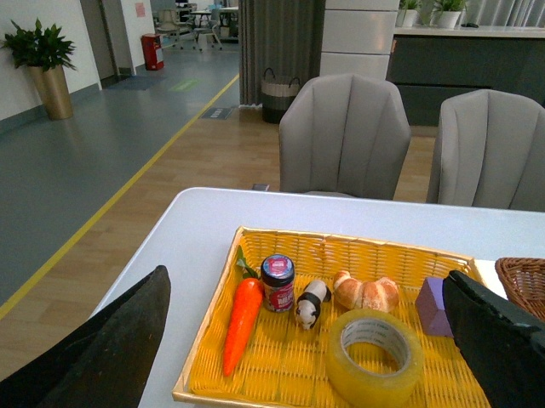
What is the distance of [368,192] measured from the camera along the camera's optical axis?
3.882 feet

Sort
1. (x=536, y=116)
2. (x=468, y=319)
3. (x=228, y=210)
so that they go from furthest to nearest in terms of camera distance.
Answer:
(x=536, y=116) → (x=228, y=210) → (x=468, y=319)

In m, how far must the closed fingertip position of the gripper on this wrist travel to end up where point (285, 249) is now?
0.47

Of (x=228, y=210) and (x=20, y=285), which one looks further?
(x=20, y=285)

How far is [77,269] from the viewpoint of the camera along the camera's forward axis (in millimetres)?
1633

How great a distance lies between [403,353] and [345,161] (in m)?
0.84

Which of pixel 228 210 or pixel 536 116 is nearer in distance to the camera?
pixel 228 210

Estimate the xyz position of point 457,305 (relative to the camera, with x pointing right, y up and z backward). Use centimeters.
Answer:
(5.1, -2.7, -9.3)

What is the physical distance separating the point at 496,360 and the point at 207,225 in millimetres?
669

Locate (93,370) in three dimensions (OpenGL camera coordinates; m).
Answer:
(-0.034, -0.031, -0.065)

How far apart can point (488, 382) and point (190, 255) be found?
1.955 feet

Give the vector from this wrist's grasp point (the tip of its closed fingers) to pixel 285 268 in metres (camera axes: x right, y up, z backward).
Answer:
(0.010, -0.060, -0.365)

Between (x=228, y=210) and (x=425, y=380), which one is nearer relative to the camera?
(x=425, y=380)

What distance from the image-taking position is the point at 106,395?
70 millimetres

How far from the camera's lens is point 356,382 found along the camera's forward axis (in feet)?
1.22

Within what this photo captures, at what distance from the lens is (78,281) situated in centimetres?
156.5

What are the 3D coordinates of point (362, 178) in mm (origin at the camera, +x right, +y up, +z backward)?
(311, 106, -1172)

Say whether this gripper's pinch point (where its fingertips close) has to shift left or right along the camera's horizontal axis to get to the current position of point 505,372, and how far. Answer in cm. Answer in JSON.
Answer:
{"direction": "right", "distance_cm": 4.4}

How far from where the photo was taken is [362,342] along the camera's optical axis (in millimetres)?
465

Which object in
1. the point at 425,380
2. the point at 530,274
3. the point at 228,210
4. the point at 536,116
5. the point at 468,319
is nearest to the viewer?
the point at 468,319

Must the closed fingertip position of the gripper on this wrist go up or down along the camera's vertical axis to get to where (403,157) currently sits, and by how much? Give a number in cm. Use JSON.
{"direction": "up", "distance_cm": 18.3}

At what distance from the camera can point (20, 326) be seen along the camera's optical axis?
1355 millimetres

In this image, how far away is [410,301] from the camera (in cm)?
52.7

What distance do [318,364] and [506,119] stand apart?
3.152ft

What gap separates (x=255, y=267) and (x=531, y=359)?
514 mm

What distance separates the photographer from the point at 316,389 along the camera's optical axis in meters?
0.41

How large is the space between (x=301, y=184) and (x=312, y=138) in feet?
0.60
